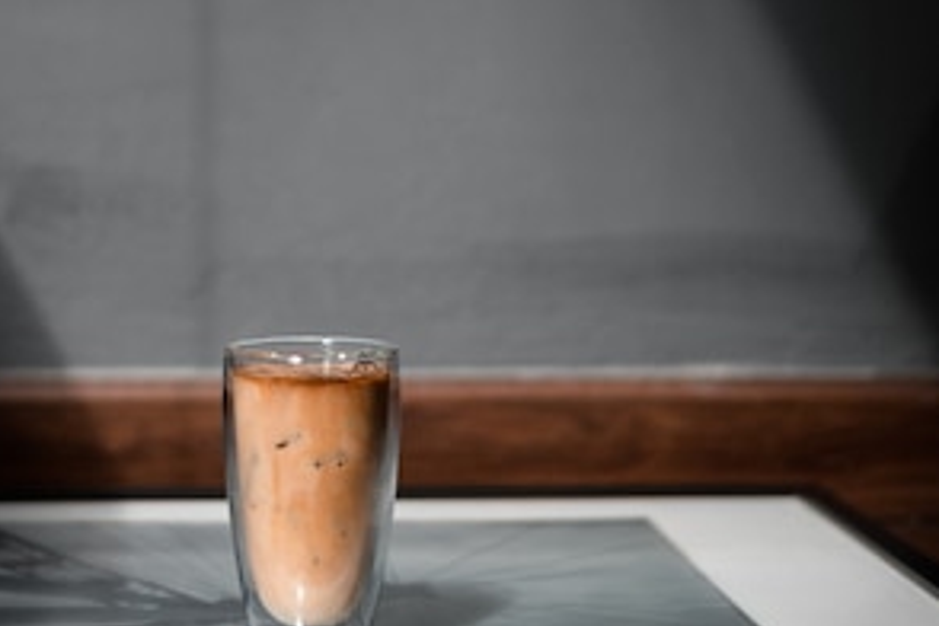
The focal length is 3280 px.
1. Which is farther out, point 174,464 or the iced coffee drink?
point 174,464
2. Check if point 640,81 is closer to camera than the glass rim. Reply YES or NO.
NO
3. Could you tell me how far apart point 701,52 and the glass rim at 311,343 really are?
Close to 0.53 metres.
4. Determine the distance from point 174,464 to the iced coffee drink at 311,483.
roughly 0.47 metres
5. What's the depth to point 701,138?
The camera is 1.97 metres from point 701,138.
6. Point 701,52 is how far from the camera?
It's about 1.97 metres away.
